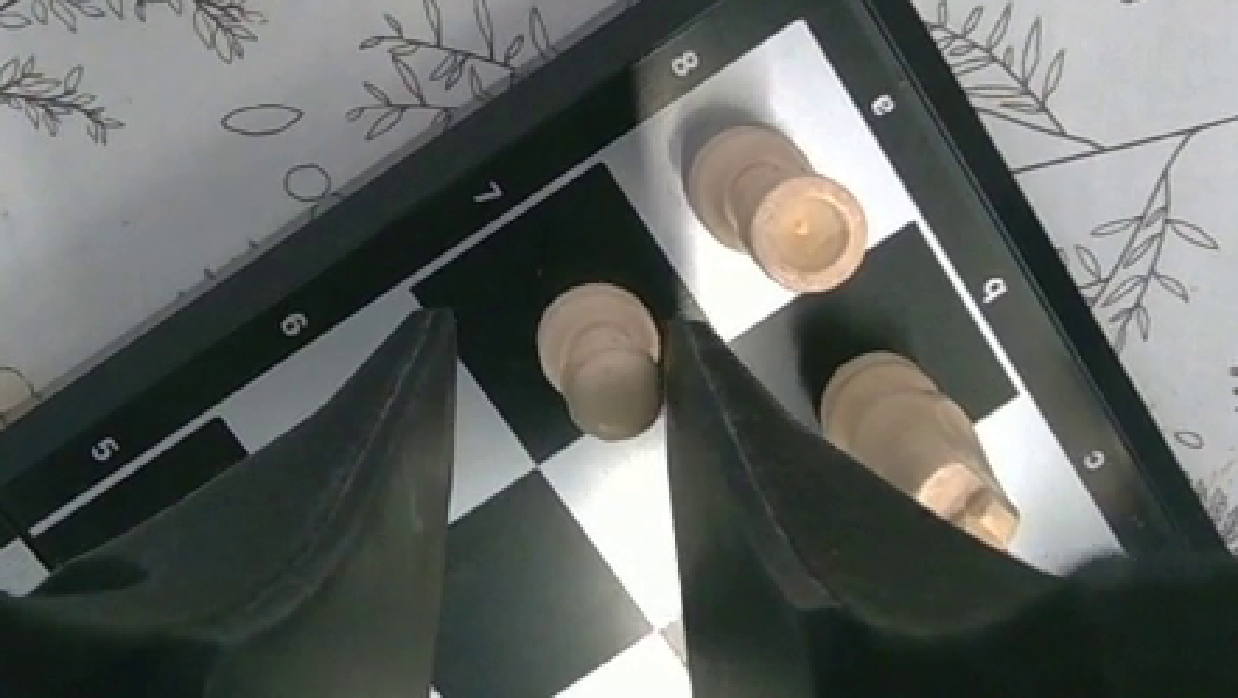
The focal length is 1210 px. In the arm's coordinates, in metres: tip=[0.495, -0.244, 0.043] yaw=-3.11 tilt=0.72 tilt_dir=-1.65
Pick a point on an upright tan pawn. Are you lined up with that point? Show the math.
Upright tan pawn: pixel (606, 360)
Spot straight below the gripper: (559, 320)
Offset right in the picture ≈ 0.005 m
Offset up in the picture ≈ -0.003 m
Picture right, in the arm's axes = (cos(yaw), sin(yaw)) = (cos(-3.11), sin(-3.11)) = (-1.000, -0.032)
Picture up, in the arm's axes = (-sin(yaw), cos(yaw)) = (0.032, -1.000)
Move = offset right × picture right + offset up × picture up = 0.005 × (-1.000, -0.032) + (-0.003) × (0.032, -1.000) = (-0.005, 0.003) m
Goal = tip + move = (0.495, -0.244) + (-0.005, 0.003) = (0.490, -0.241) m
Length of the move = √((-0.005)² + 0.003²) = 0.006 m
Lined up (within 0.02 m)? 0.006 < 0.02, so yes
